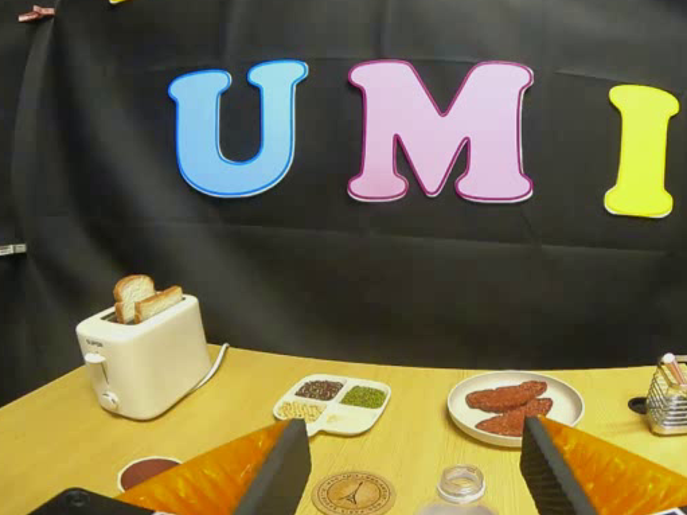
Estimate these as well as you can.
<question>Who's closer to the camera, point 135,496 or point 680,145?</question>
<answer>Point 135,496</answer>
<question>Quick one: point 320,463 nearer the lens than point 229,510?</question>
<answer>No</answer>
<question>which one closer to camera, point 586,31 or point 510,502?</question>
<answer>Point 510,502</answer>
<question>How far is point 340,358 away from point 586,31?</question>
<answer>35.2 in</answer>
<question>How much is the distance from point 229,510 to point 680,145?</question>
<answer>36.4 in</answer>
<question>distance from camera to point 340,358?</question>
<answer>33.9 in</answer>
